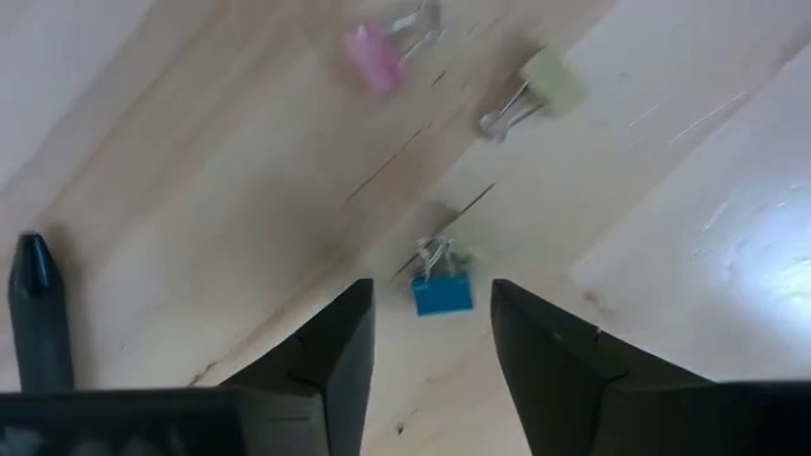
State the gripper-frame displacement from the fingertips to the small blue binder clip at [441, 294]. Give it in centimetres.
Left: 0.0 cm, then up: 0.1 cm, then forward: 0.1 cm.

